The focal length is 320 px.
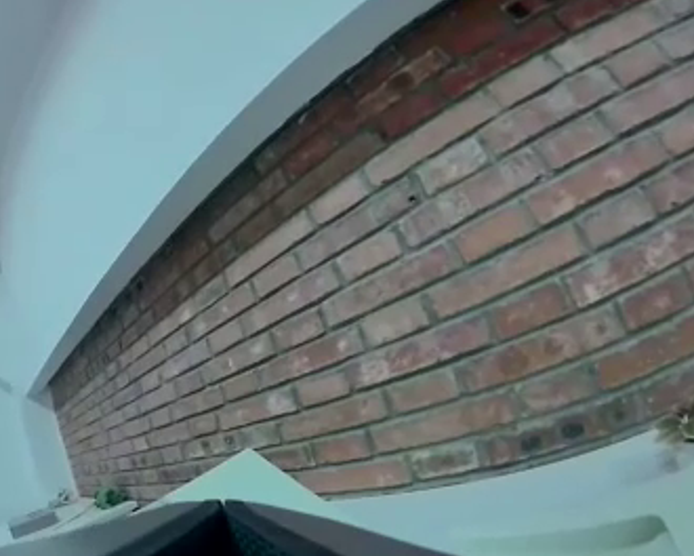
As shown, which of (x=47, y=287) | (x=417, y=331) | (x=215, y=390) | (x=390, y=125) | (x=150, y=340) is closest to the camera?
(x=417, y=331)

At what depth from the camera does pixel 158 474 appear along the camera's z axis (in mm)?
738

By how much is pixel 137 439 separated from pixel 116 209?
743 mm

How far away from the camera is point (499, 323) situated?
18.65 inches

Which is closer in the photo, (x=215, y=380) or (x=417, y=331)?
(x=417, y=331)

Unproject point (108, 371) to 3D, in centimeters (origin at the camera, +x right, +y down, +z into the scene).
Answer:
(-84.7, 31.9, 88.7)

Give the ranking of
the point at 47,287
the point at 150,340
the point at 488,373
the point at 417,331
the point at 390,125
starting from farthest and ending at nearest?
1. the point at 47,287
2. the point at 150,340
3. the point at 390,125
4. the point at 417,331
5. the point at 488,373

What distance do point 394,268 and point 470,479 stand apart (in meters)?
0.351

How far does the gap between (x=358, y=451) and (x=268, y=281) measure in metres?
0.370

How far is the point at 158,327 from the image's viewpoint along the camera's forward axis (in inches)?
30.39

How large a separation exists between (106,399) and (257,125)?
1.082 metres

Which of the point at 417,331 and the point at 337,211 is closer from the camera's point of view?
the point at 417,331

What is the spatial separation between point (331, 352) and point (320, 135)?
1.329 ft

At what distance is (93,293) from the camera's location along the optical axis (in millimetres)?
712

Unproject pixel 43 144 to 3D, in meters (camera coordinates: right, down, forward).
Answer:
(-1.263, -0.700, 0.982)

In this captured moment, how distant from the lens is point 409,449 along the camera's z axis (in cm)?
49.5

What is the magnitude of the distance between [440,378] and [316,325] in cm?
23.1

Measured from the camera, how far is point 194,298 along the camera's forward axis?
0.719 m

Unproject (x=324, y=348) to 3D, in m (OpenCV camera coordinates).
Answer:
(-0.036, 0.126, 0.574)

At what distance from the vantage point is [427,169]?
534 millimetres

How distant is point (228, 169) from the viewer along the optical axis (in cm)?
62.5

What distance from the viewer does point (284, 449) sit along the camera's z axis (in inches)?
22.88

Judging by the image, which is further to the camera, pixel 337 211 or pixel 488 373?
pixel 337 211
